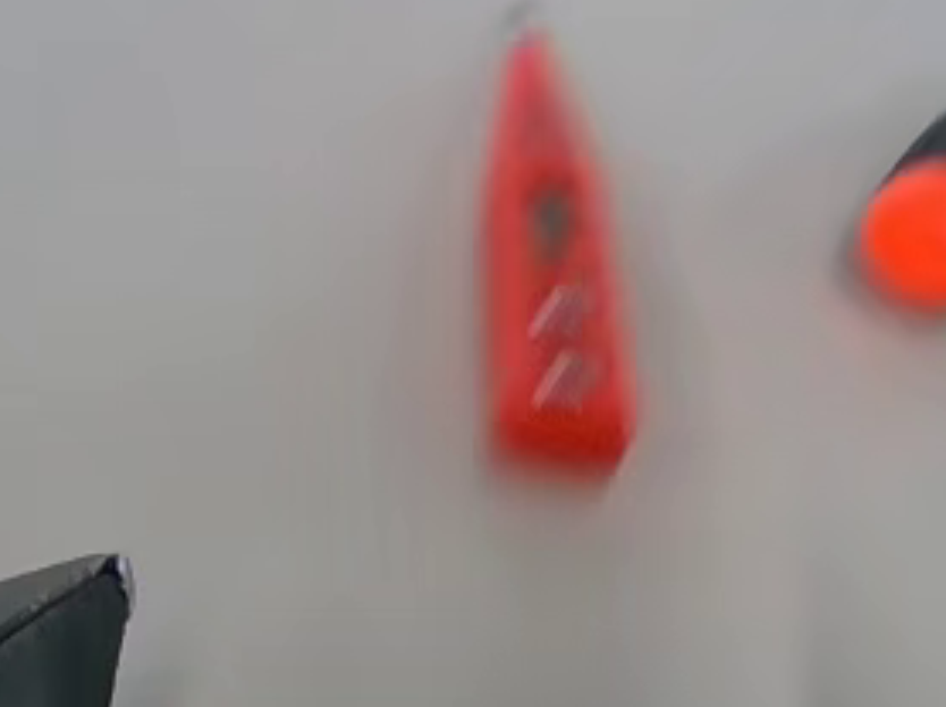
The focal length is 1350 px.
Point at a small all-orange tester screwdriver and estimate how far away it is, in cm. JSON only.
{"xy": [559, 334], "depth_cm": 16.6}
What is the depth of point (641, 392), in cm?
17.2
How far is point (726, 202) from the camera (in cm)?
19.7
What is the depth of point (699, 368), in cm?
17.3
